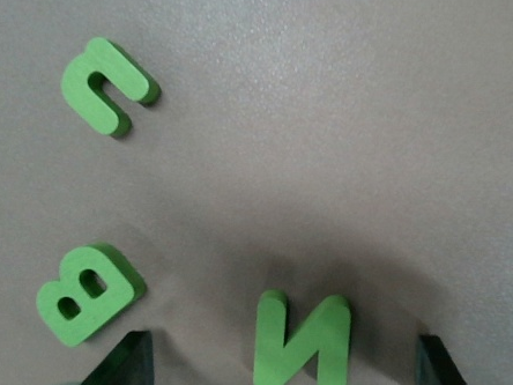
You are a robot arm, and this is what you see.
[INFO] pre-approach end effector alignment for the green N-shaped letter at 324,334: 14 mm right; 18 mm up.
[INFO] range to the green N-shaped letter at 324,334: 141 mm.
